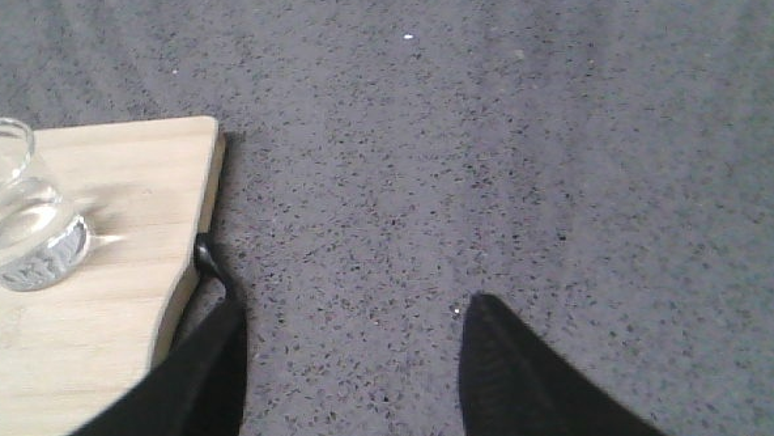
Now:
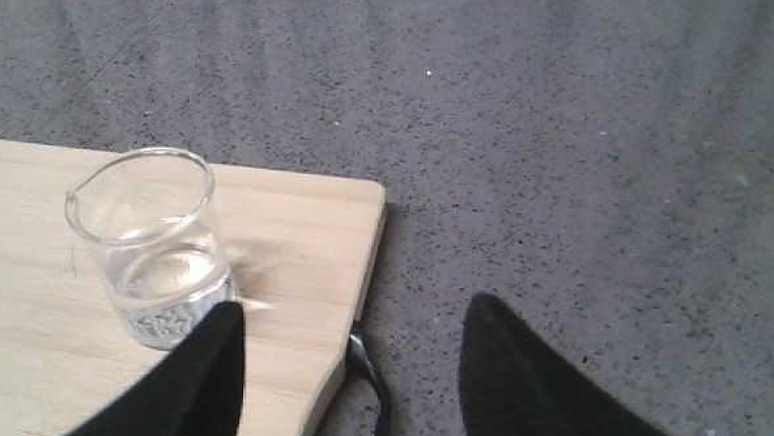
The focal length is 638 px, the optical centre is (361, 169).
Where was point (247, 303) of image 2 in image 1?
[102, 238]
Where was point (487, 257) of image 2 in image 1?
[314, 160]
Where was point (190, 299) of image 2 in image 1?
[47, 245]
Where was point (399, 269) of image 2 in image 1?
[240, 185]
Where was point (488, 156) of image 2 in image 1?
[312, 75]
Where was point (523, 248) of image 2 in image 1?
[344, 146]
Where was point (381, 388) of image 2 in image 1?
[227, 281]
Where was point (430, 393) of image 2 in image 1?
[271, 276]
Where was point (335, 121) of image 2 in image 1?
[173, 69]
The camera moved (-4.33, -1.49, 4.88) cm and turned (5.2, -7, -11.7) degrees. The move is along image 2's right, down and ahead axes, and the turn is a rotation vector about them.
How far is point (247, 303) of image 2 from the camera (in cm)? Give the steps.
In image 1: (102, 238)
Lens distortion: small
Corrected for the turn = (102, 238) rotated by (-5.2, 7, 11.7) degrees = (172, 248)
Disparity in x = 172 − 247 = -75 px
Pixels from centre = 172 − 361 = -189 px
Depth = (focal length × move right − pixels from centre × move ahead) ÷ disparity = (638 × (-4.33) − (-189) × 4.88) ÷ (-75) = (-2762.54 − (-922.32)) ÷ (-75) = -1840.22 ÷ (-75) = 24.5 cm
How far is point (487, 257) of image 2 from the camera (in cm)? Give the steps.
In image 1: (314, 160)
Lens distortion: small
Corrected for the turn = (314, 160) rotated by (-5.2, 7, 11.7) degrees = (388, 216)
Disparity in x = 388 − 487 = -99 px
Pixels from centre = 388 − 361 = 27 px
Depth = (focal length × move right − pixels from centre × move ahead) ÷ disparity = (638 × (-4.33) − 27 × 4.88) ÷ (-99) = (-2762.54 − 131.76) ÷ (-99) = -2894.3 ÷ (-99) = 29.2 cm
